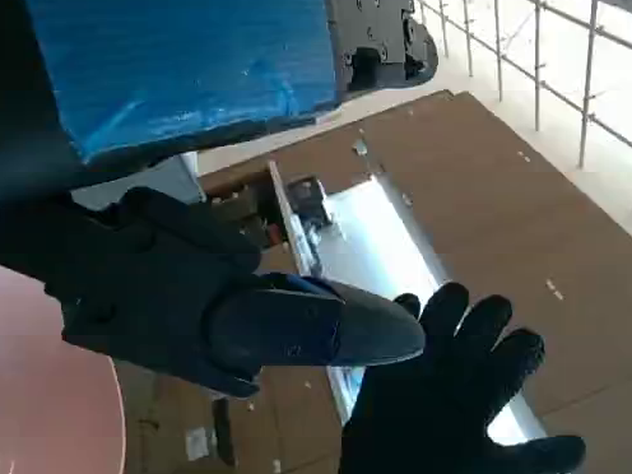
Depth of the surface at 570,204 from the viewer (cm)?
259.2 centimeters
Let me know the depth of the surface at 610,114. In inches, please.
112.9 inches
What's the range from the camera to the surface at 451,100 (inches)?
145.5 inches
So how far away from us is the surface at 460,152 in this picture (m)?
3.196 meters
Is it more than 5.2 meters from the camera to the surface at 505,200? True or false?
False
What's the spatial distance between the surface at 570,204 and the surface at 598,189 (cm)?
37.9 centimeters
